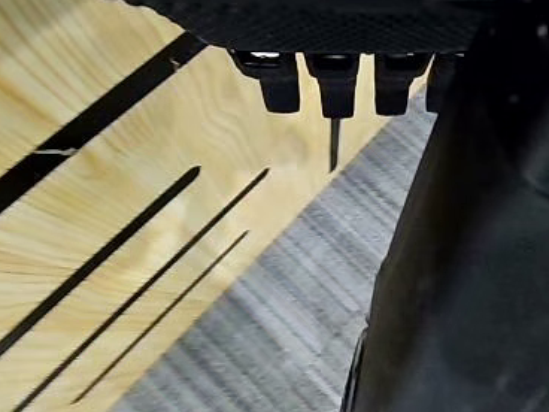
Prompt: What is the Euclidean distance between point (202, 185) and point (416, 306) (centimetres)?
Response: Looks like 24.9 centimetres.

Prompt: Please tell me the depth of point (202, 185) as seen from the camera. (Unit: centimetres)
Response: Estimated at 30.1 centimetres.

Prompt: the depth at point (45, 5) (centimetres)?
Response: Its depth is about 12.6 centimetres.

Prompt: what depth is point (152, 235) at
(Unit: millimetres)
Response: I'd say 304 millimetres.

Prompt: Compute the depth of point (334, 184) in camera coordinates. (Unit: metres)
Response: It's about 0.639 metres away.

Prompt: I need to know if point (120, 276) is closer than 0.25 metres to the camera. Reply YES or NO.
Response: NO

